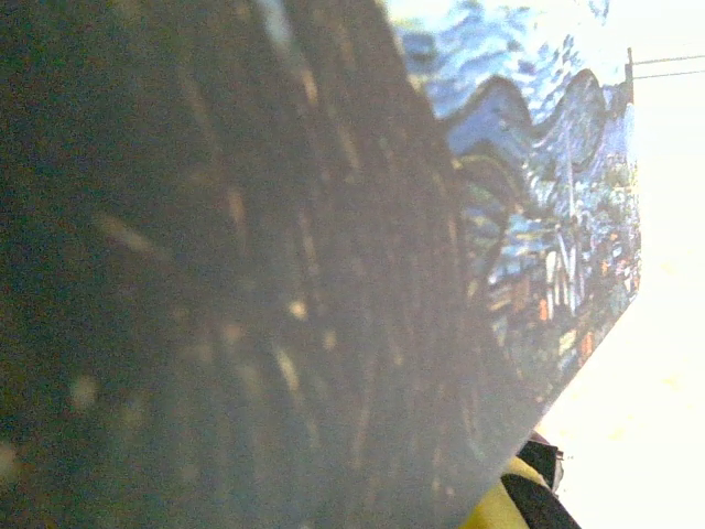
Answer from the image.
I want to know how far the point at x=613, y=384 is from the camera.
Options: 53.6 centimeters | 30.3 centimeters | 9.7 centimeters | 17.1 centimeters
53.6 centimeters
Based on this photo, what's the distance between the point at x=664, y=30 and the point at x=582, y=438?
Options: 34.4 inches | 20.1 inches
20.1 inches
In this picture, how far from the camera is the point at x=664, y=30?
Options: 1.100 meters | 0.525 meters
0.525 meters
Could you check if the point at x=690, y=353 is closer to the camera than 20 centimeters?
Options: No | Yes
No
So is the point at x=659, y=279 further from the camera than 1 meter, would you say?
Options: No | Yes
No
